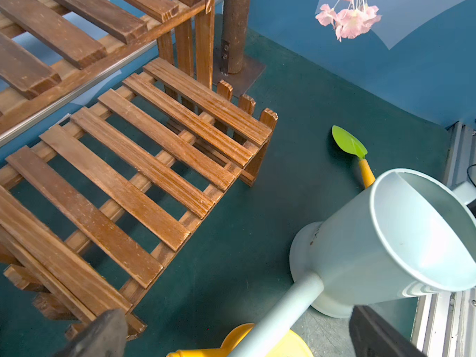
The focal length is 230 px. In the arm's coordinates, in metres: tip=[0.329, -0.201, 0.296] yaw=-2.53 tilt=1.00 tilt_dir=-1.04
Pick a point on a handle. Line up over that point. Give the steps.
Handle: pixel (367, 175)
Spot straight below the gripper: (214, 314)
Offset right in the picture: about 0.284 m
Offset up in the picture: about 0.219 m
Picture right, in the arm's axes = (cos(yaw), sin(yaw)) = (cos(-2.53), sin(-2.53)) = (-0.819, -0.574)
Picture up, in the arm's axes = (-sin(yaw), cos(yaw)) = (0.574, -0.819)
Move = offset right * picture right + offset up * picture up = 0.284 * (-0.819, -0.574) + 0.219 * (0.574, -0.819) = (-0.107, -0.342) m
Target = tip + move = (0.329, -0.201) + (-0.107, -0.342) = (0.222, -0.543) m
Length of the move = sqrt((-0.107)^2 + (-0.342)^2) = 0.358 m
Already lined up (within 0.02 m)? 0.358 >= 0.02, so no
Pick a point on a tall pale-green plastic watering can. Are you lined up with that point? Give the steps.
Tall pale-green plastic watering can: pixel (348, 259)
Spot straight below the gripper: (214, 314)
Offset right in the picture: about 0.139 m
Offset up in the picture: about 0.047 m
Picture right, in the arm's axes = (cos(yaw), sin(yaw)) = (cos(-2.53), sin(-2.53)) = (-0.819, -0.574)
Picture up, in the arm's axes = (-sin(yaw), cos(yaw)) = (0.574, -0.819)
Move = offset right * picture right + offset up * picture up = 0.139 * (-0.819, -0.574) + 0.047 * (0.574, -0.819) = (-0.087, -0.118) m
Target = tip + move = (0.329, -0.201) + (-0.087, -0.118) = (0.242, -0.319) m
Length of the move = sqrt((-0.087)^2 + (-0.118)^2) = 0.147 m
Lined up (within 0.02 m)? 0.147 >= 0.02, so no
